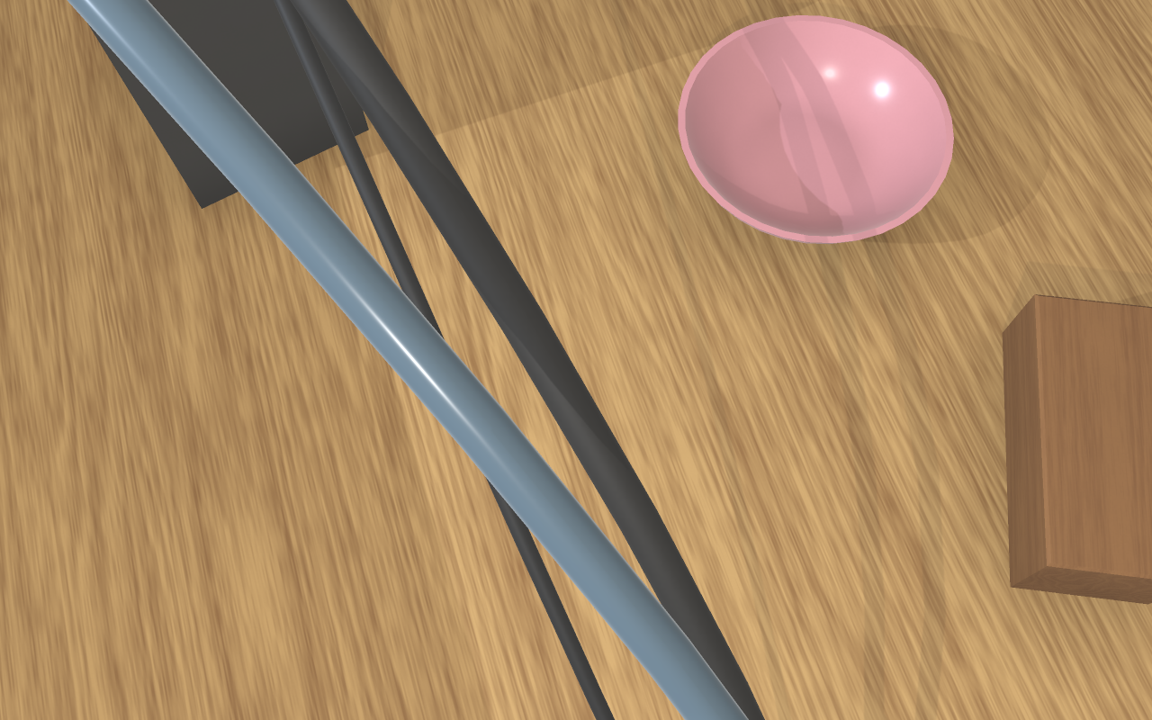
The range from the camera to the surface at [1109, 13] is 0.505 metres.
The range from the camera to the block at [1079, 447] is 0.381 metres.
The range from the camera to the bowl at [815, 129] is 0.475 metres.
The range from the camera to the surface at [739, 45] is 0.466 metres.
The range from the camera to the surface at [1140, 549] is 0.367 metres.
The range from the camera to the surface at [1085, 481] is 0.376 metres.
The block at [1079, 447] lies at a distance from the bowl at [815, 129] of about 0.177 metres.
